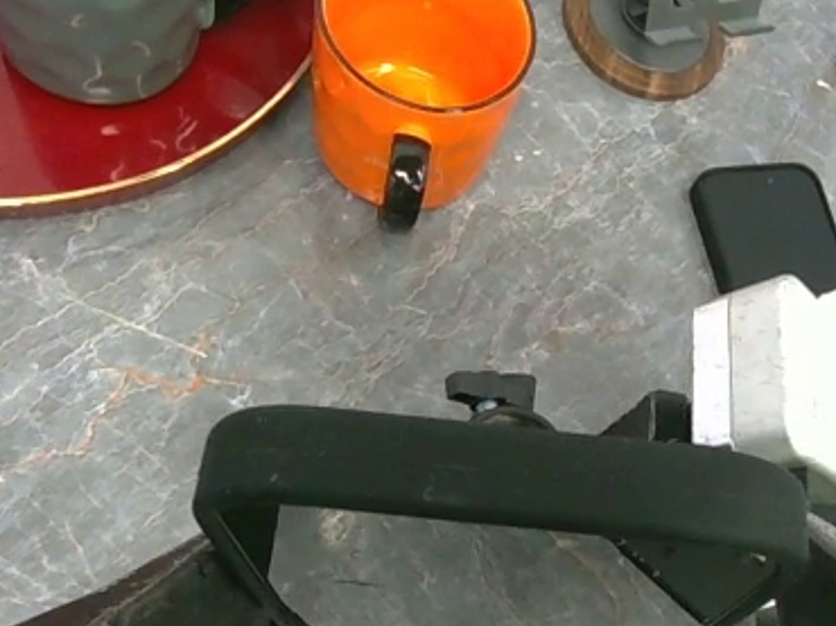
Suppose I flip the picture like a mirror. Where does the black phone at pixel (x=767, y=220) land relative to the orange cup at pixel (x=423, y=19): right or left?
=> left
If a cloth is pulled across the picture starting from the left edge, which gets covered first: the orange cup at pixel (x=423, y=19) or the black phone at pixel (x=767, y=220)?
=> the orange cup
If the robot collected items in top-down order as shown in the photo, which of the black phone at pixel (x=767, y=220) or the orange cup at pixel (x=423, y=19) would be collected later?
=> the black phone
